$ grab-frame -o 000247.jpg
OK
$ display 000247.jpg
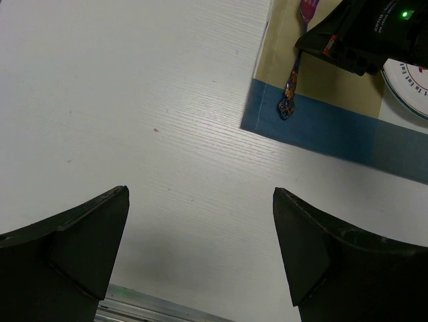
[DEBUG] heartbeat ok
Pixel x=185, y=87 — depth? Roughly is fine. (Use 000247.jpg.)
0.35 meters
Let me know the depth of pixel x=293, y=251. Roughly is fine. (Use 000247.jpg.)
0.11 meters
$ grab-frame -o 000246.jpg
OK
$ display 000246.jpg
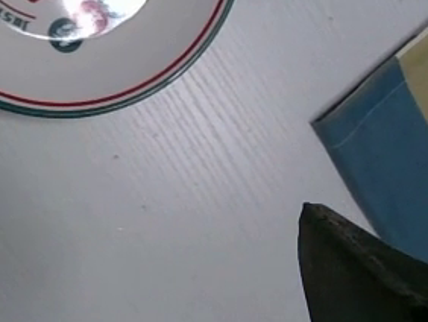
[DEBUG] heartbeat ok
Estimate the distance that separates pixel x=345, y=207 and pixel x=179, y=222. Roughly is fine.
0.11 meters
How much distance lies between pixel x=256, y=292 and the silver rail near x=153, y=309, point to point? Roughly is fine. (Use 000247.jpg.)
0.13 meters
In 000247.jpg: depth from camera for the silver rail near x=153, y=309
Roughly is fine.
0.34 meters
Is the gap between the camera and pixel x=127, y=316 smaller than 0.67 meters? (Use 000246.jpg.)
yes
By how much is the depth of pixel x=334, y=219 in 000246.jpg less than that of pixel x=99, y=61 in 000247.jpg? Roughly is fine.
0.22 meters
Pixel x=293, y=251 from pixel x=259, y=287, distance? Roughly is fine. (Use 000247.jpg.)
0.27 meters
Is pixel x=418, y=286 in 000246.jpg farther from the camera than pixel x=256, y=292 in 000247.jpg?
no
